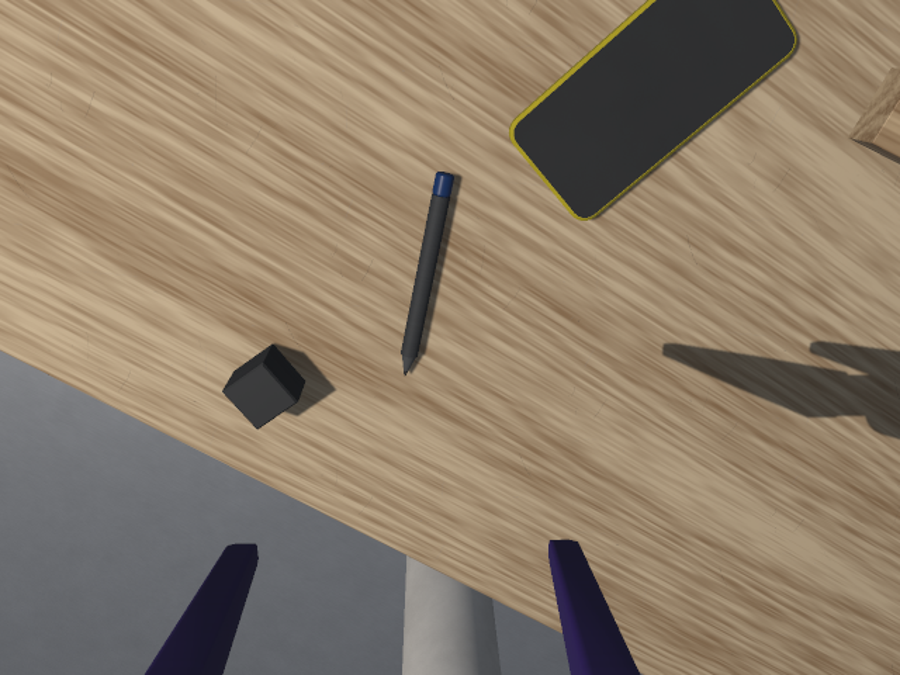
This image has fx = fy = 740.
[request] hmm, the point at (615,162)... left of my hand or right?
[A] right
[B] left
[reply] [A] right
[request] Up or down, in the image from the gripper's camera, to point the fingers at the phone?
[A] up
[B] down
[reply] [A] up
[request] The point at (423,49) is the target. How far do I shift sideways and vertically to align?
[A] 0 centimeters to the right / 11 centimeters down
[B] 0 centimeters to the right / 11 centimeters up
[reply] [B] 0 centimeters to the right / 11 centimeters up
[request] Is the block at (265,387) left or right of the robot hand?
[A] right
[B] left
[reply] [B] left
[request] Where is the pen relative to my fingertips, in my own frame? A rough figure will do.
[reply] 0 centimeters to the right / 0 centimeters up / 25 centimeters forward
